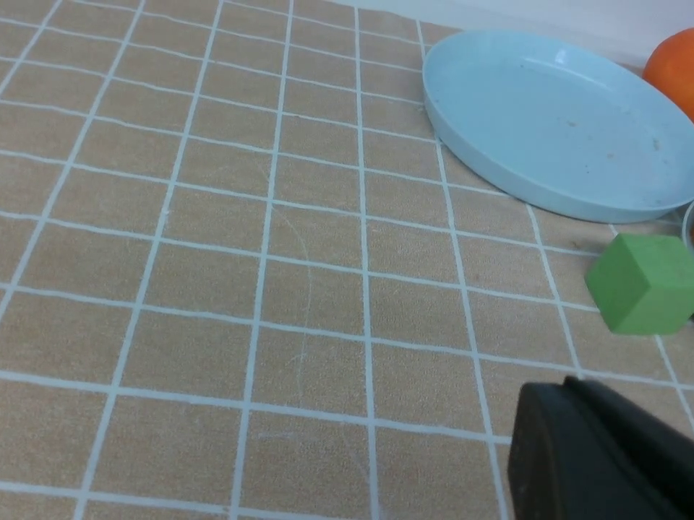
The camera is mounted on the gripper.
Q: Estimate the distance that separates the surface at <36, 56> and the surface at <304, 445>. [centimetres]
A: About 26.8 centimetres apart.
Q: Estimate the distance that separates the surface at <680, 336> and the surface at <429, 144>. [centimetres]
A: About 16.8 centimetres apart.
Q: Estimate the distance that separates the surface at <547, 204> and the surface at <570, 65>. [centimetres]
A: About 17.1 centimetres apart.
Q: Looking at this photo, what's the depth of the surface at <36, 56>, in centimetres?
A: The surface at <36, 56> sits about 35.5 centimetres away.
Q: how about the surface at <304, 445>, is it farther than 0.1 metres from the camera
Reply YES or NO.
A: YES
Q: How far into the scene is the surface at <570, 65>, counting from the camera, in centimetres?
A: That's 48.6 centimetres.
